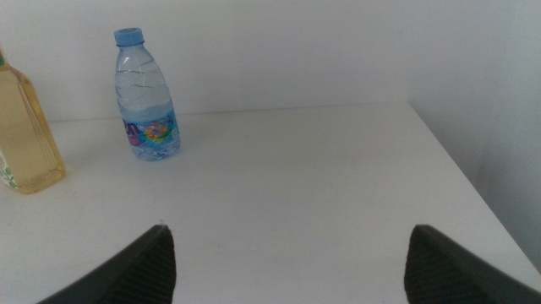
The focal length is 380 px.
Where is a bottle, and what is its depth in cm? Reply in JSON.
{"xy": [144, 97], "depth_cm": 47.7}
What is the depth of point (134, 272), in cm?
9.0
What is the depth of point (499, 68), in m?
0.618
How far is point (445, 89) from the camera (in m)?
0.637
